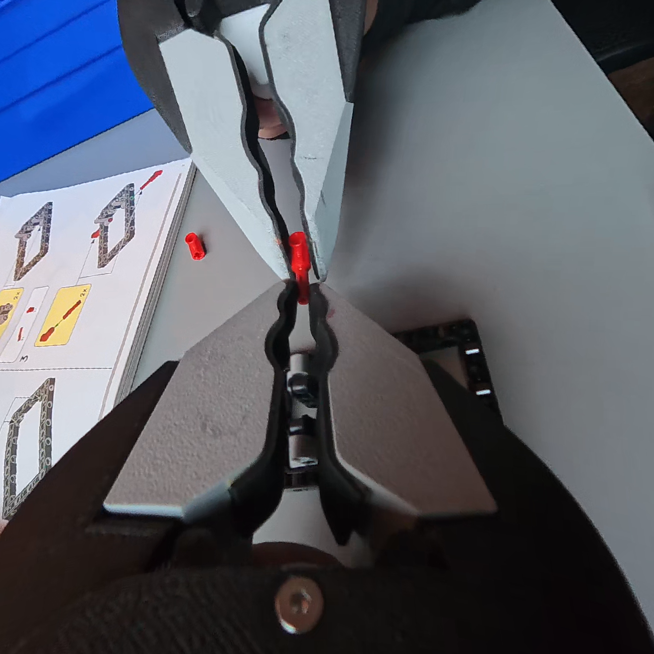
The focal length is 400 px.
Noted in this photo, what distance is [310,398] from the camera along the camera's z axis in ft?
0.544

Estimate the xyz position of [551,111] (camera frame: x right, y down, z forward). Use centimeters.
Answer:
(10.6, -10.3, 19.9)

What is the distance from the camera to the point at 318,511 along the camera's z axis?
0.154m

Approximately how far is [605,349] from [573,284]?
0.028 m

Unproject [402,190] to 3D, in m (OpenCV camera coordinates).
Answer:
(0.037, -0.069, 0.207)

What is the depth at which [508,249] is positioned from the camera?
0.577 ft

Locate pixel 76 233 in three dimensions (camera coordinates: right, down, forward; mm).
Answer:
(-180, -67, 279)

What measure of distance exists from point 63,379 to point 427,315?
20.0 centimetres

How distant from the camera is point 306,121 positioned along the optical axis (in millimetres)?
144

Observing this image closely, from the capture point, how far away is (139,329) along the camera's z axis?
21.9cm

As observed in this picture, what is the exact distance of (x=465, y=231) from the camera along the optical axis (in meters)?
0.186

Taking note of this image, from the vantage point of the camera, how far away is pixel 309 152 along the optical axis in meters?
0.145

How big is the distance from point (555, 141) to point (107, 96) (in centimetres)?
31.8

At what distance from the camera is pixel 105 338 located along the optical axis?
22.3 cm

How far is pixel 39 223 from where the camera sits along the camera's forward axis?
11.79 inches
